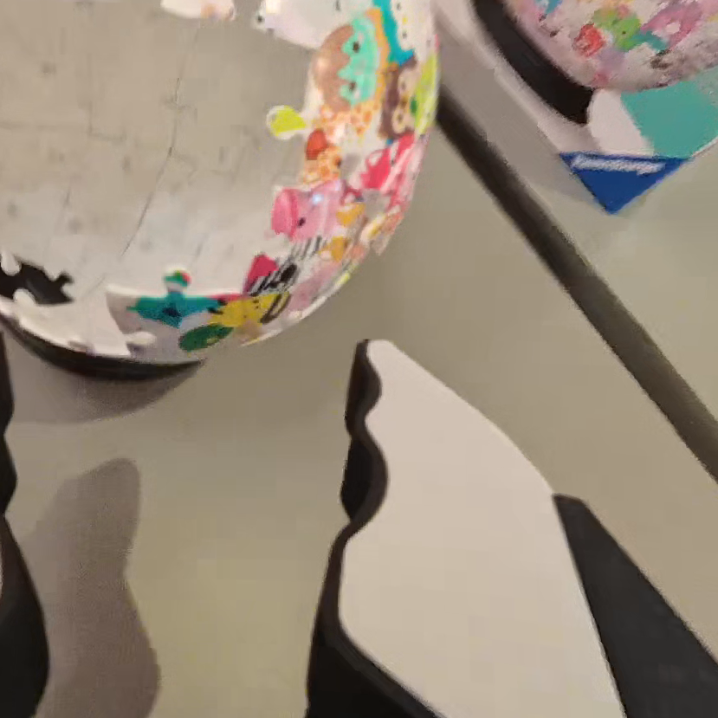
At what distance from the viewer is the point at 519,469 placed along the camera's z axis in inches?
3.98

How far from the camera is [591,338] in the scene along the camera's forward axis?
32.4cm

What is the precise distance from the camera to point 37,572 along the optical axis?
0.174 m

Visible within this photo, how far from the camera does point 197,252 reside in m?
0.135

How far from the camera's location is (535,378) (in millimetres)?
298

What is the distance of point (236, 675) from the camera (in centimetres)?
19.1

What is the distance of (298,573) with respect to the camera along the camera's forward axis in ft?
0.701

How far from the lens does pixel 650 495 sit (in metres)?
0.300
